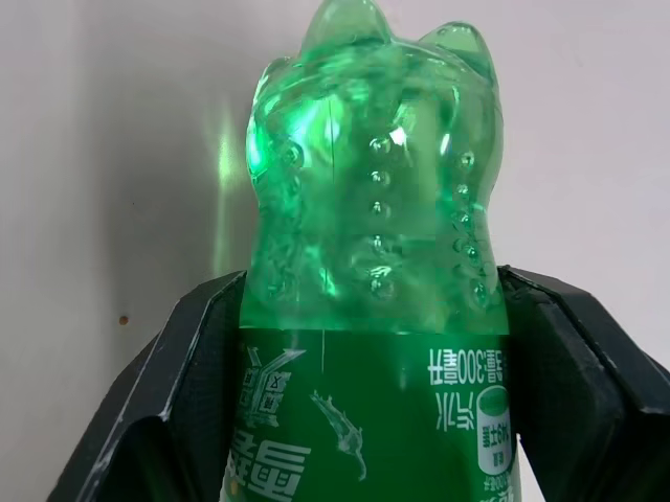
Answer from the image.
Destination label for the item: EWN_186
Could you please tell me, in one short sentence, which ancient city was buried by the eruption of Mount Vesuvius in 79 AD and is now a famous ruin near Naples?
The city was Pompeii.
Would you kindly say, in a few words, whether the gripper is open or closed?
Closed, gripping an object.
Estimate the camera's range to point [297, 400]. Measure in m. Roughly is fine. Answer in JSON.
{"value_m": 0.07}
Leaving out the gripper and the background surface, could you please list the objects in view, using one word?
Bottle
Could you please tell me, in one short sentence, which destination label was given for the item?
The destination label is EWN_186.
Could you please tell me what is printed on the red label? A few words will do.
The label is green, with white characters.
